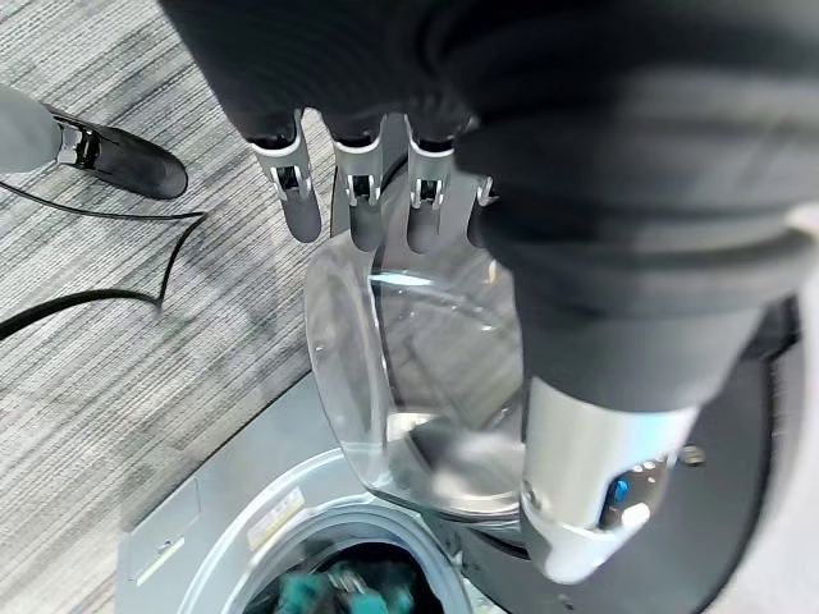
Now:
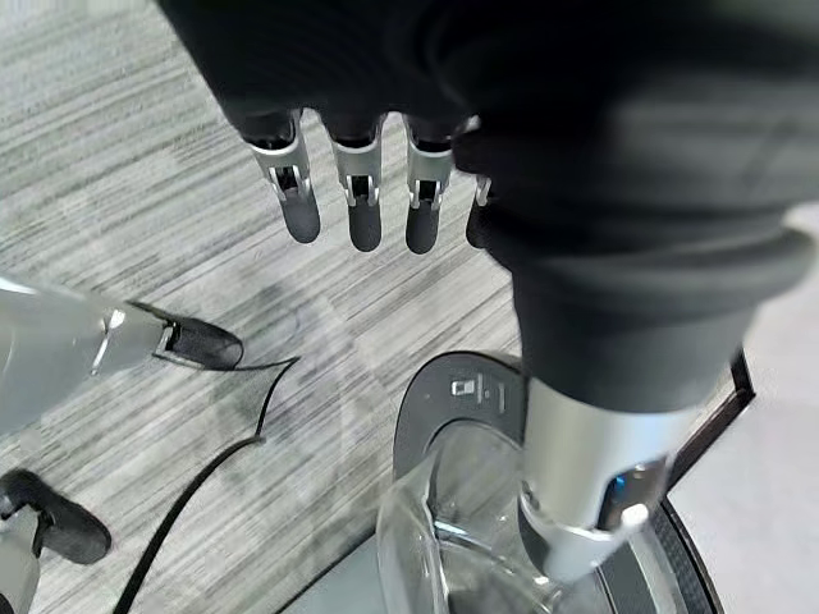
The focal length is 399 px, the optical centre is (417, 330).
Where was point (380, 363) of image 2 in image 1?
hidden
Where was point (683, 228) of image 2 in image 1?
on the gripper
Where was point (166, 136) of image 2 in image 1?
out of view
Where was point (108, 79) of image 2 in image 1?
out of view
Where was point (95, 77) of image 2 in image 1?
out of view
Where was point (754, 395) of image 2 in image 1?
hidden
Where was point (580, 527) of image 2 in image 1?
on the gripper
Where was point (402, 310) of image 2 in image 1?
hidden
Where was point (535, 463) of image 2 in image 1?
on the gripper
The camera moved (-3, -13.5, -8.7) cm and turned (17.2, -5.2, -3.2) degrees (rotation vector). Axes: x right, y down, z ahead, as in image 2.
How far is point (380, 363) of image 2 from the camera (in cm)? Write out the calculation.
Same point in image 1: hidden, so can't triangulate
Estimated depth ≈ 73.9 cm
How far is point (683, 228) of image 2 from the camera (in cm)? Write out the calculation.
Same point in image 1: it moves with the camera, so can't triangulate
Estimated depth ≈ 4.7 cm
